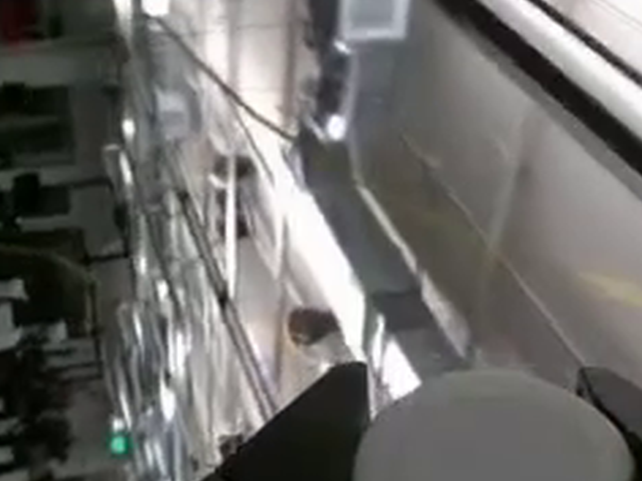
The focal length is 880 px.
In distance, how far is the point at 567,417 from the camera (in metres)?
0.09

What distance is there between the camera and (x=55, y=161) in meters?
5.42

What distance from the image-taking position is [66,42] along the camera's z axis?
211.08 inches

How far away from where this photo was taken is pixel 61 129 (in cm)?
544.1

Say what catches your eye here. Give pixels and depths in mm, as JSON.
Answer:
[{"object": "white cap", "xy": [491, 471], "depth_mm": 83}]

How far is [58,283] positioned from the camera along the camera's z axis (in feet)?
18.00

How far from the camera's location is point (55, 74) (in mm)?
5352

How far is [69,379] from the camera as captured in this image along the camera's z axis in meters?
5.46

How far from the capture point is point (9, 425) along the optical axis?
5314 mm
